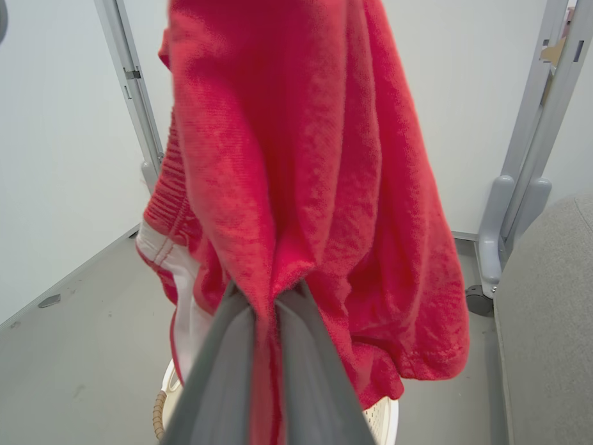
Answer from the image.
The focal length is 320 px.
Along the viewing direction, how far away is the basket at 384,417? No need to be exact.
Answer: Roughly 39 cm from the viewpoint.
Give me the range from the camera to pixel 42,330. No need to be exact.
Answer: It's about 71 cm away.
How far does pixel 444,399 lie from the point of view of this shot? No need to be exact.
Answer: Maybe 56 cm.
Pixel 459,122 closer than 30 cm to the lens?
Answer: nope
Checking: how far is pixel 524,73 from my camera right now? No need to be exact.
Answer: Roughly 64 cm.
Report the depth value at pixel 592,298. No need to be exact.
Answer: Roughly 34 cm from the viewpoint.
